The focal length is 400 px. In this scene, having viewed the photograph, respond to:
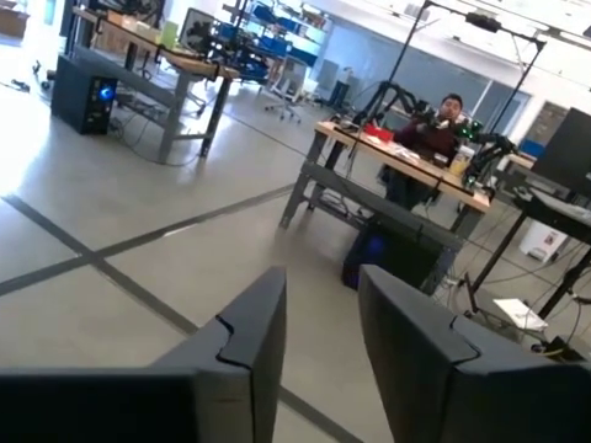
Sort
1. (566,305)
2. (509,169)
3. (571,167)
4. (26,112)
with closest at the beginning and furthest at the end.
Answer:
(571,167) < (509,169) < (26,112) < (566,305)

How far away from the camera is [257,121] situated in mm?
5235

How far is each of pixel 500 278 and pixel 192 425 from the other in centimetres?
401.2

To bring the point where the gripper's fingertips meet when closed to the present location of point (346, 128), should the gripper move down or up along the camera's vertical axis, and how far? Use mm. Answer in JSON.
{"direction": "up", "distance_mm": 700}

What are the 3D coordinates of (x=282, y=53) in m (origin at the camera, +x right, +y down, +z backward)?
(-0.166, -2.136, -5.081)

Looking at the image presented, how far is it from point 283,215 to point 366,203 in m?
0.663

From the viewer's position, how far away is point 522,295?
341.1 cm

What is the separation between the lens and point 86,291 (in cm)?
177.6

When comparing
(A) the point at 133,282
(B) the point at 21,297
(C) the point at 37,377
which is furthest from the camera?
(A) the point at 133,282

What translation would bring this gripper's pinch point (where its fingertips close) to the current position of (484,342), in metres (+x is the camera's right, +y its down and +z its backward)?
(0.021, 0.001, 0.045)

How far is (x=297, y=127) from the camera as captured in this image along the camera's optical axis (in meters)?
5.375

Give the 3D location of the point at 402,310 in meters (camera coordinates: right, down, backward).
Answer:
(0.020, 0.017, -0.077)

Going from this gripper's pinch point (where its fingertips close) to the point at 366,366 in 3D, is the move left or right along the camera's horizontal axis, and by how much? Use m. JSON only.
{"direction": "right", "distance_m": 0.348}

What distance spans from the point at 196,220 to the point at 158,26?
2.106 meters

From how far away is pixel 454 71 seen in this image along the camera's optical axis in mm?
4436

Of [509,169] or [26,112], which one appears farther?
[26,112]

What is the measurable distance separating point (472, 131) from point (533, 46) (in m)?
1.514

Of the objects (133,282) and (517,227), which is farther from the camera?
(517,227)

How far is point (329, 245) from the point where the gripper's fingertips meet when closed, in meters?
2.979

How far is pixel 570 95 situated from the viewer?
4188mm

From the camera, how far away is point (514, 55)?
4.212 metres

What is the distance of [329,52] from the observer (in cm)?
505.2

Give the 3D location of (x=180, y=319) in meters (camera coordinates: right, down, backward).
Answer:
(-0.529, 0.449, -1.837)

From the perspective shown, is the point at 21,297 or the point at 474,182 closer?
the point at 21,297

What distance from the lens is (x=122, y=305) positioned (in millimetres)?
1773

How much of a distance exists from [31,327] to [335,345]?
1368 mm

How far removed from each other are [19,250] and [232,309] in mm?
2170
